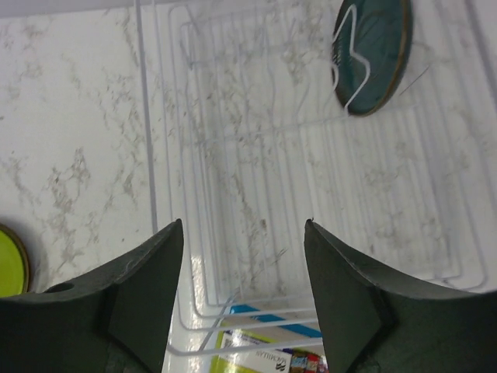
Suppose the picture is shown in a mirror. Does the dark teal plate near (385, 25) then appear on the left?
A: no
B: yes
B

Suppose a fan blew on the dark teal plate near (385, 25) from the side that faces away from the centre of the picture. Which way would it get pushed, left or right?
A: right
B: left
B

